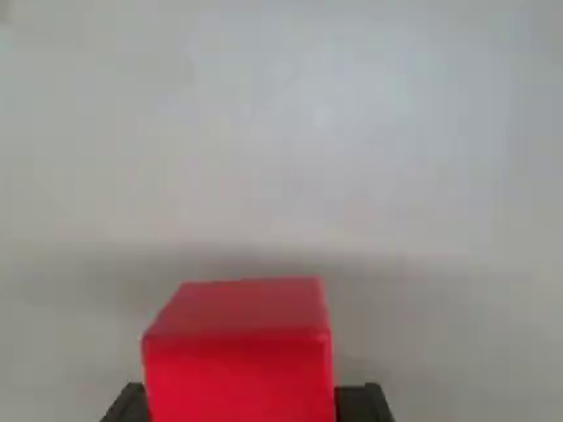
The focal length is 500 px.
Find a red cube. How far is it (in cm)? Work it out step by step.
Location: (237, 350)
Edge pixels: (148, 393), (333, 384)
Apparent size = sqrt((333 - 148)^2 + (393 - 384)^2) = 185 px
Real size: about 4.3 cm
Depth = focal length * real size / apparent size = 500 * 4.3 / 185 = 11.6 cm
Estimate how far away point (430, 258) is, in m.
0.226
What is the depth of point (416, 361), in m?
0.231
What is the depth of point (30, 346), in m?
0.237
